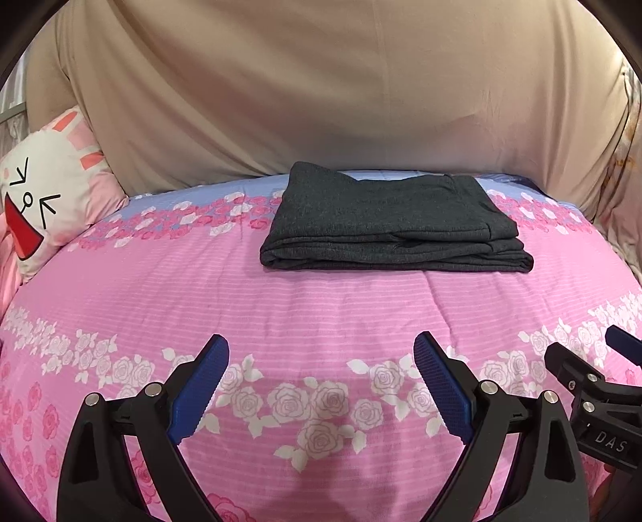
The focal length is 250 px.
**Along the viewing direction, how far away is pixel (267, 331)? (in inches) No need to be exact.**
7 in

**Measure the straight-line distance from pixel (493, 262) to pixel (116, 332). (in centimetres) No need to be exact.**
39 cm

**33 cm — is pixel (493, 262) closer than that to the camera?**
yes

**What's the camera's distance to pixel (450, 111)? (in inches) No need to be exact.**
12 in

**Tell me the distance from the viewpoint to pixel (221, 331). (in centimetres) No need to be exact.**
18 cm

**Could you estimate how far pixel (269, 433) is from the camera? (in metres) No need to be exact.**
0.12 m

